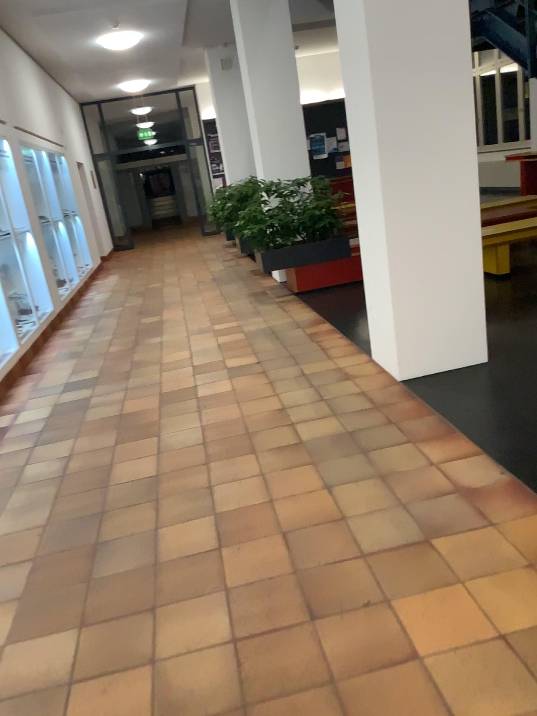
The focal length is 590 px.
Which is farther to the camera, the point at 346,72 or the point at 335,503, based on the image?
the point at 346,72

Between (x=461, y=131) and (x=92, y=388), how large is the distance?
304 cm

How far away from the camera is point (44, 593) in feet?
7.32

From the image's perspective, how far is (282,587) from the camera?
2.03m

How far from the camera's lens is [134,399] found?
4.05m

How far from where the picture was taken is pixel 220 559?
7.33ft

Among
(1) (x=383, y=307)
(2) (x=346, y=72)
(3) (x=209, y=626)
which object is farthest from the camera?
(1) (x=383, y=307)

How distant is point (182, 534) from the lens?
2432 mm

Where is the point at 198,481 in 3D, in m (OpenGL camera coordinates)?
(-0.33, -0.63, -2.84)

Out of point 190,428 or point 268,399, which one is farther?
point 268,399

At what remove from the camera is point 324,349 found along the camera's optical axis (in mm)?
4434

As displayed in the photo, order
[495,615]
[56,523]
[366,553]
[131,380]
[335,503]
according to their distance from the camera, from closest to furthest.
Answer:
[495,615], [366,553], [335,503], [56,523], [131,380]

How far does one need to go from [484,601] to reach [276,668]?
67cm

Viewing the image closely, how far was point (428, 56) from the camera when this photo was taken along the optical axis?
3199 millimetres

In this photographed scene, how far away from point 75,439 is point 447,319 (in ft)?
7.83

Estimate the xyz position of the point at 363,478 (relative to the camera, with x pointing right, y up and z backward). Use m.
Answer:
(0.43, -0.57, -2.63)

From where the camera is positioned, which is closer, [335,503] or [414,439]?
[335,503]

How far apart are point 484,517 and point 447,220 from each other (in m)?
1.89

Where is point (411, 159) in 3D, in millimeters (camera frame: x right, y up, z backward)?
(809, 1072, -3332)

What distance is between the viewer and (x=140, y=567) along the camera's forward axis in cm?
227

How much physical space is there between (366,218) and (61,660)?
285 centimetres

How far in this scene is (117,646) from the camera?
1.90 meters

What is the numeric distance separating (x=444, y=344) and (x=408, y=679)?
2.41 metres
